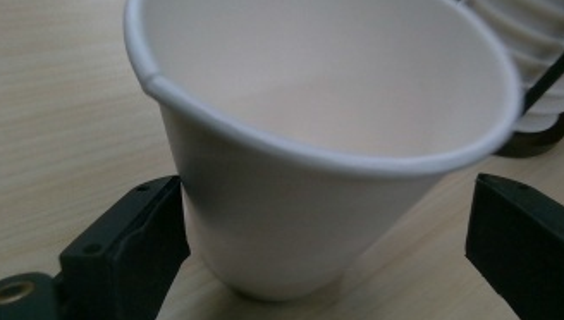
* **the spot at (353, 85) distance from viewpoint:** 120 mm.
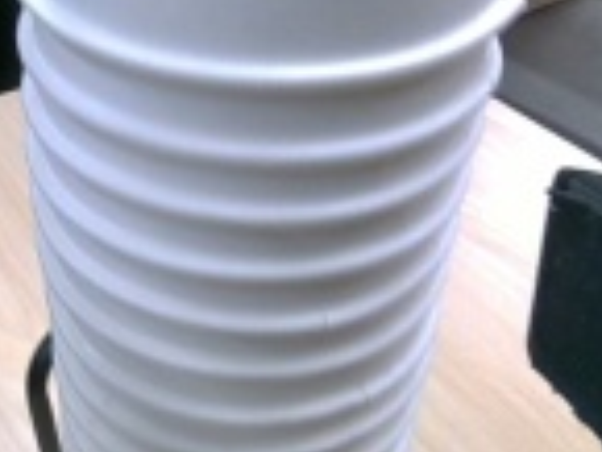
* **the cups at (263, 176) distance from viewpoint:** 142 mm.
